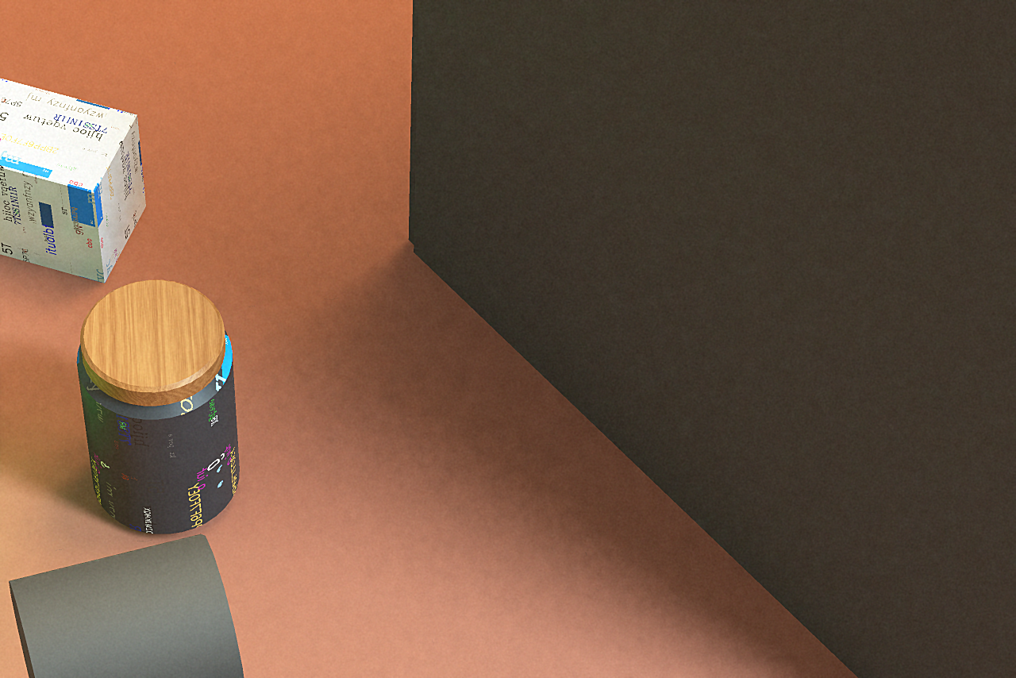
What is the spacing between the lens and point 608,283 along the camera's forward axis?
55.22 inches

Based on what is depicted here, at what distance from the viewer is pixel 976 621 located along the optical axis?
1.285m

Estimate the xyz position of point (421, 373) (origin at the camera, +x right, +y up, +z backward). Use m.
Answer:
(-0.048, -0.019, -1.513)

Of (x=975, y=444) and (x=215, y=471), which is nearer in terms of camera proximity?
(x=975, y=444)

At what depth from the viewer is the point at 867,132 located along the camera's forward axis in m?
1.156

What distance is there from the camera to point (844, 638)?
4.576 feet

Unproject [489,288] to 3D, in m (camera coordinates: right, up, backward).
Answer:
(-0.010, 0.028, -1.513)

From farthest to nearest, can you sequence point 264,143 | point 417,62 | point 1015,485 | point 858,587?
point 264,143 > point 417,62 > point 858,587 > point 1015,485

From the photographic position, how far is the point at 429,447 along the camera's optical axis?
1483 mm

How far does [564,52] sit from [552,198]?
10.6 centimetres

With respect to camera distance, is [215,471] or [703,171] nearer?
[703,171]

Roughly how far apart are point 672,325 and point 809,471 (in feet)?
0.333

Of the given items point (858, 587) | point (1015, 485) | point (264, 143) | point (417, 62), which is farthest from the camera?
point (264, 143)

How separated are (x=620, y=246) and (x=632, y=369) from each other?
3.30 inches

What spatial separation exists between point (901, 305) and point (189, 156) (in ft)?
1.790

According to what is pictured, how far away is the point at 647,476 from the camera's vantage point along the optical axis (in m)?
1.476

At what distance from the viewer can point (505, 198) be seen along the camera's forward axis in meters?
1.445

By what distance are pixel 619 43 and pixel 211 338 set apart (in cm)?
25.5

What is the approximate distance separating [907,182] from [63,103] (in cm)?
55.7

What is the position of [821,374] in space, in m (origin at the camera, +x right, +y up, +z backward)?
(0.145, -0.016, -1.283)

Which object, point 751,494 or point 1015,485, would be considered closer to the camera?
point 1015,485

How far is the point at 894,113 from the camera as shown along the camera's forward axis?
1.134 metres

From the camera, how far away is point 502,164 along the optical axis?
142.8 centimetres
